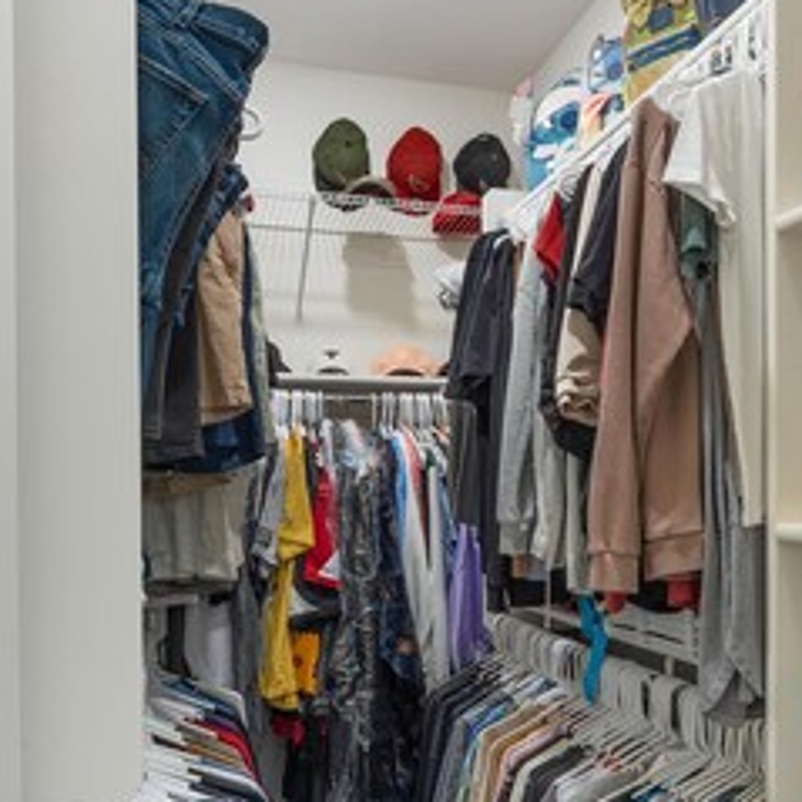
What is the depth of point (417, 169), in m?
2.770
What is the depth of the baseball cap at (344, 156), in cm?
267.4
